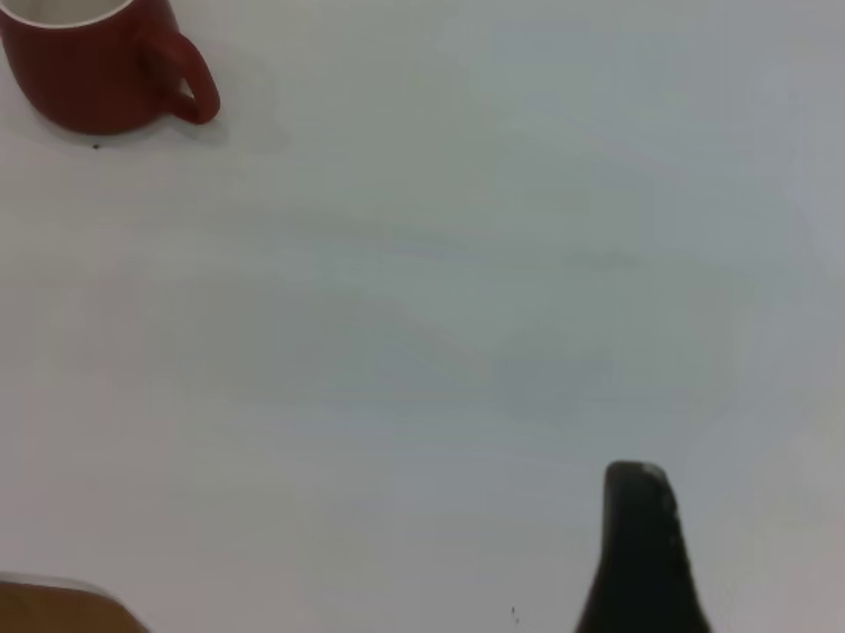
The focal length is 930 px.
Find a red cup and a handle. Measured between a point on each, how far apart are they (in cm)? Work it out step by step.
Red cup: pixel (100, 59), depth ~ 50.2 cm
Handle: pixel (200, 108), depth ~ 53.3 cm
Offset across the image ~ 4.8 cm
Depth offset = 53.3 - 50.2 = 3.1 cm
Straight-line distance = sqrt(offset across the image**2 + depth offset**2) = sqrt(4.8**2 + 3.1**2) = 5.7 cm
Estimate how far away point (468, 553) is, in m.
0.450
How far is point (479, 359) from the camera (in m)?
0.501
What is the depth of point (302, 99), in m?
0.580
